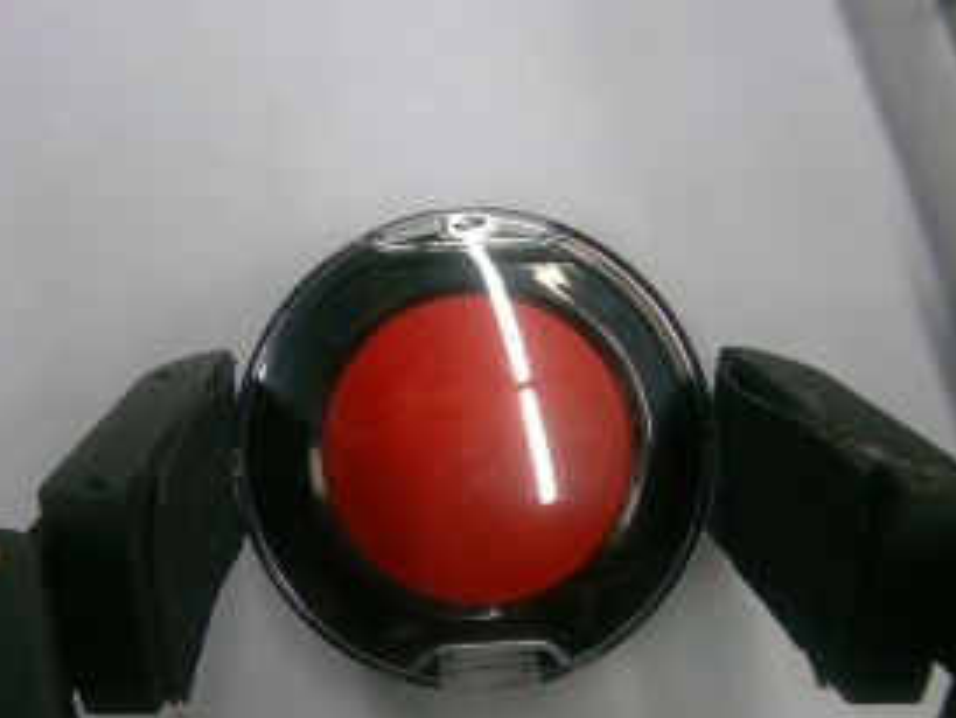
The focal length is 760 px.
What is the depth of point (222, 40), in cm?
11.6
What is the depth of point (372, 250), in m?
0.090
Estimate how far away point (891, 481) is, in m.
0.063
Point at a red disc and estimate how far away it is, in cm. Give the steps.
Location: (478, 450)
Edge pixels: (322, 421), (628, 482)
Span in pixels = √((628 − 322)² + (482 − 421)²) = 312 px
Actual span ≈ 3.5 cm
Distance from the camera = focal length × actual span / span in pixels = 760 × 3.5 / 312 = 8.5 cm
